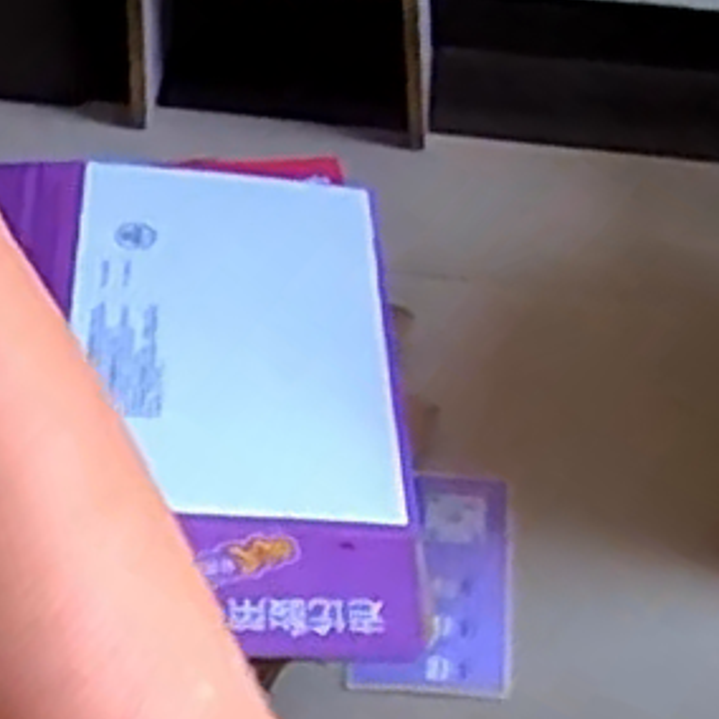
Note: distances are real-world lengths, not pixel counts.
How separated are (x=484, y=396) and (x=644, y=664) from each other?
10.82 inches

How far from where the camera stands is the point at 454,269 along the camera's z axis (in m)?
1.368

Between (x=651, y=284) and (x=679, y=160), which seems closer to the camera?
(x=651, y=284)

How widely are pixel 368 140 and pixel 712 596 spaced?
58.4 centimetres

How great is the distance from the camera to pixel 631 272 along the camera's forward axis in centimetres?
127.7

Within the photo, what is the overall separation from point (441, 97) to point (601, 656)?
25.63 inches

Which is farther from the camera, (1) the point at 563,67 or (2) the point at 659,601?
(1) the point at 563,67

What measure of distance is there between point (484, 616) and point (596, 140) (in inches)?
24.05

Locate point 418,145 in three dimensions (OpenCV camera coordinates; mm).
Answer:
(61, -219, 1436)

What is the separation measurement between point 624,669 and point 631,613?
50mm

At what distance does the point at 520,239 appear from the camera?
1359 mm

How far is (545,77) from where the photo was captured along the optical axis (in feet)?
4.893

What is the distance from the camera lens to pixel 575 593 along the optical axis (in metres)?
1.228

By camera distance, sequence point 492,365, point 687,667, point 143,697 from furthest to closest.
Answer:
point 492,365 > point 687,667 > point 143,697

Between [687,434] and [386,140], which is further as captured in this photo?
[386,140]

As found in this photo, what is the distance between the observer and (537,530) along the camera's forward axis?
1.251 metres

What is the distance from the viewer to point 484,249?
136.8cm

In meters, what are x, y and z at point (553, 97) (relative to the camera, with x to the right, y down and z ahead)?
(0.208, -0.281, 1.499)

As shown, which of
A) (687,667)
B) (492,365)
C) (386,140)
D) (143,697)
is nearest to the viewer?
(143,697)

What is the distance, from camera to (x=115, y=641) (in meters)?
0.225

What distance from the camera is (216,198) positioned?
1303 mm

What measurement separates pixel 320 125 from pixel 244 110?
82 mm

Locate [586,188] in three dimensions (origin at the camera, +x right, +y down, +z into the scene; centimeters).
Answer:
(22.2, -16.7, 137.3)
